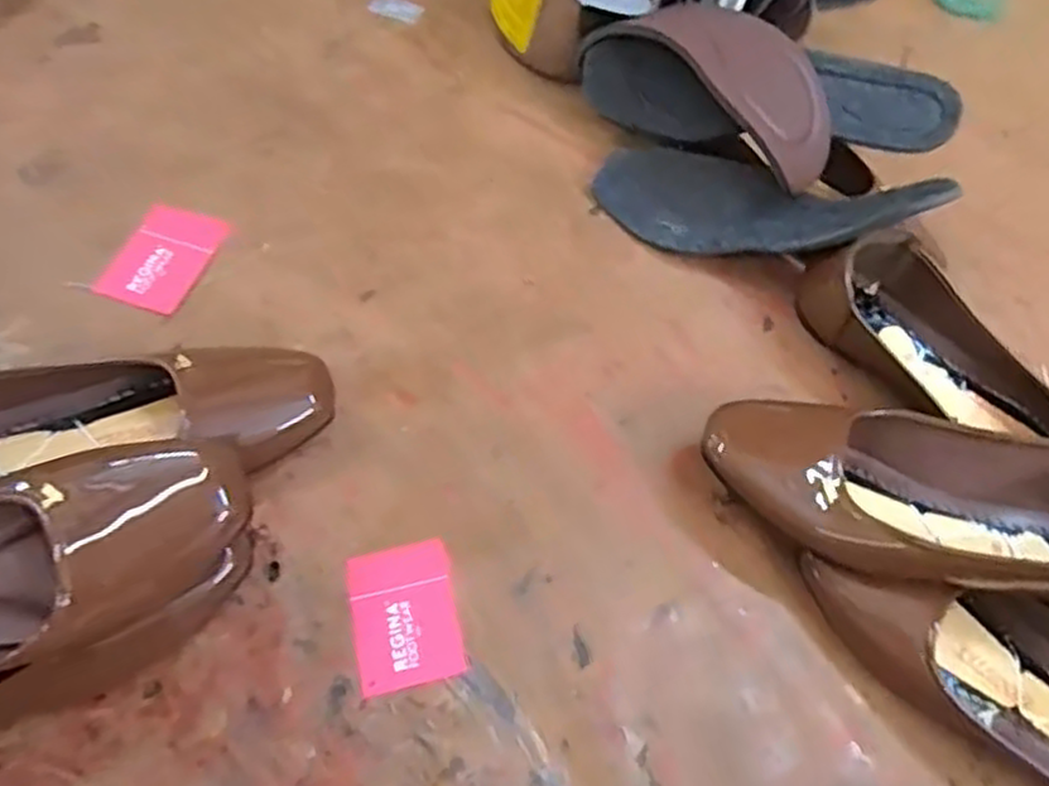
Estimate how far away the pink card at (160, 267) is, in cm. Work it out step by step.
Endpoints: (194, 211), (128, 304)
Actual size ~ 7.3 cm
Size in the image = sqrt((194 - 128)**2 + (304 - 211)**2) = 114 px
Focal length ~ 830 px
Distance from the camera = focal length * actual size / size in the image = 830 * 7.3 / 114 = 53.1 cm
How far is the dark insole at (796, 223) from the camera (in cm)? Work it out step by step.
Endpoints: (602, 166), (948, 203)
Actual size ~ 22.8 cm
Size in the image = sqrt((948 - 602)**2 + (203 - 166)**2) = 348 px
Distance from the camera = focal length * actual size / size in the image = 830 * 22.8 / 348 = 54.4 cm
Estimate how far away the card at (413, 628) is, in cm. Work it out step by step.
Endpoints: (392, 547), (415, 685)
Actual size ~ 7.5 cm
Size in the image = sqrt((415 - 392)**2 + (685 - 547)**2) = 140 px
Distance from the camera = focal length * actual size / size in the image = 830 * 7.5 / 140 = 44.5 cm
